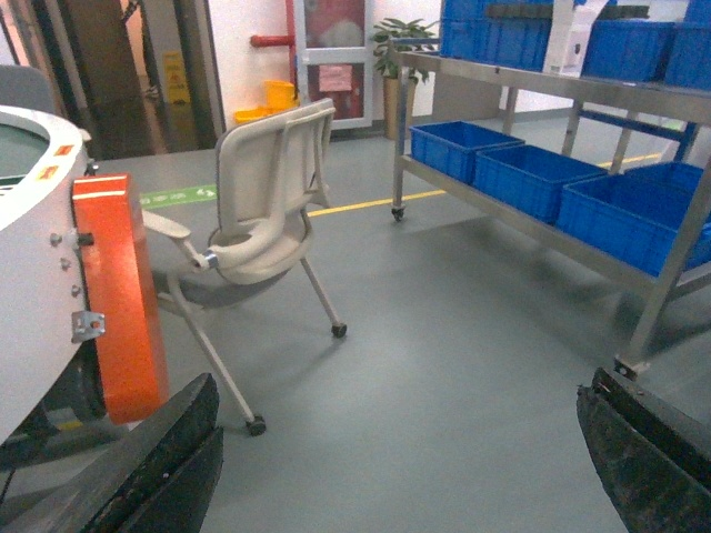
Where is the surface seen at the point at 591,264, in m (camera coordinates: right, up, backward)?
(0.747, 0.046, -1.484)

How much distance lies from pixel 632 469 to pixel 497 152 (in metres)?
2.076

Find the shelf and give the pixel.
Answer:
(533, 83)

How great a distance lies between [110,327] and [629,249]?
55.72 inches

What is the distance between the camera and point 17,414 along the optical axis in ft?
1.900

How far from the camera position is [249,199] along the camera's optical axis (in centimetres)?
103.6

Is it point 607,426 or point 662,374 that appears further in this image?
point 662,374

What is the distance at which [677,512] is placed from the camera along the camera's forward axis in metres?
0.073

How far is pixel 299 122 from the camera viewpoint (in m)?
1.001

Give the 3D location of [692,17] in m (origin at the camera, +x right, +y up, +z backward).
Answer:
(0.969, 0.779, -1.331)

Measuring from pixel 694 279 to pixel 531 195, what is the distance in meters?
0.590

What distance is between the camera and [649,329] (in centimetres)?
135.0

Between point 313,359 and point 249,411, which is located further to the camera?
point 313,359

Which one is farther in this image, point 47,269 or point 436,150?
point 436,150

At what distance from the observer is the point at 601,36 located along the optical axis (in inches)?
59.27

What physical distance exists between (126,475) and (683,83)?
1762 mm

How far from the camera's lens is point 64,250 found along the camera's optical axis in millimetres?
686

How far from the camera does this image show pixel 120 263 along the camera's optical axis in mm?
749
